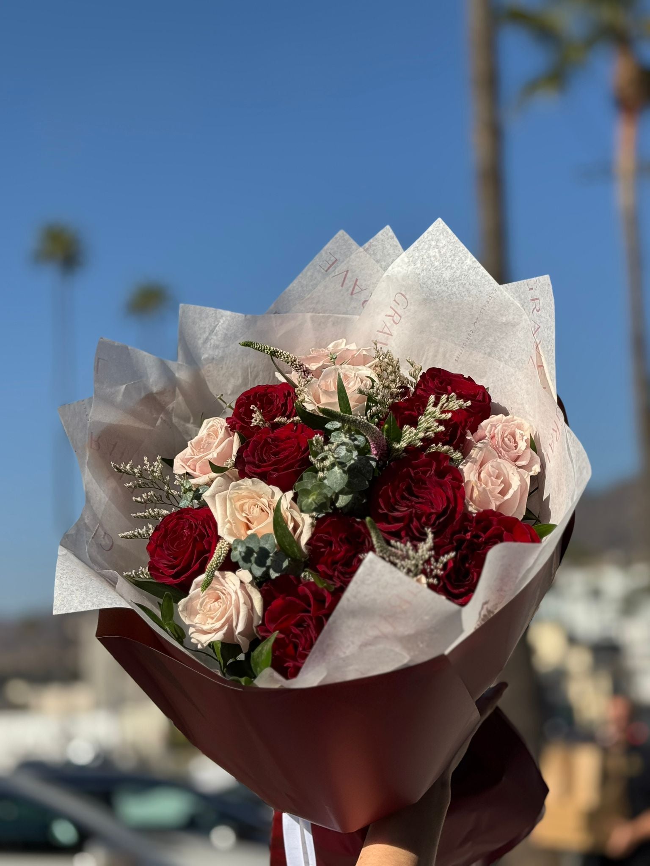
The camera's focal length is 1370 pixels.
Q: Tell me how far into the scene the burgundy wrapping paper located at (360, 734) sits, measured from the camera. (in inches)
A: 41.4 inches
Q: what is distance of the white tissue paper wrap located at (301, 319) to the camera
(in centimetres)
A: 131.2 centimetres
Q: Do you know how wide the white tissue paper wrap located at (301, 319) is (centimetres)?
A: 47.4 centimetres
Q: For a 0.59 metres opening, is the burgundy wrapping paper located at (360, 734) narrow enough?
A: Yes
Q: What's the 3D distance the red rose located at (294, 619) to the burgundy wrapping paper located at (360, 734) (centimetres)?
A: 10.2 centimetres
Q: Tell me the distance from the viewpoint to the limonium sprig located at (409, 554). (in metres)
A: 1.055 metres
